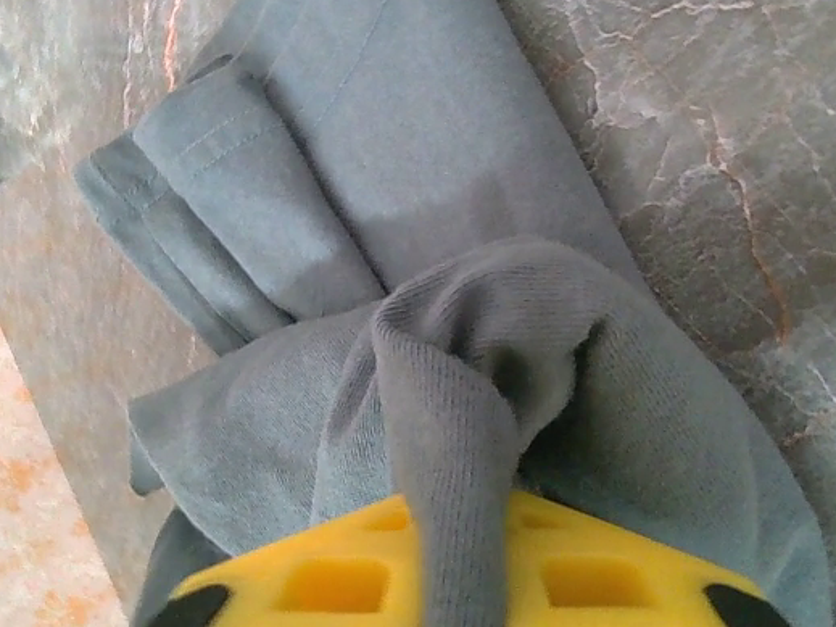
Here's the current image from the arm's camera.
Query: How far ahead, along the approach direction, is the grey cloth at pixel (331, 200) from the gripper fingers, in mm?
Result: 90 mm
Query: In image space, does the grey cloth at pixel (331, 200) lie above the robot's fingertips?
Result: Yes
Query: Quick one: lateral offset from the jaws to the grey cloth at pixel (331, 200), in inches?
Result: Left by 1.4 in
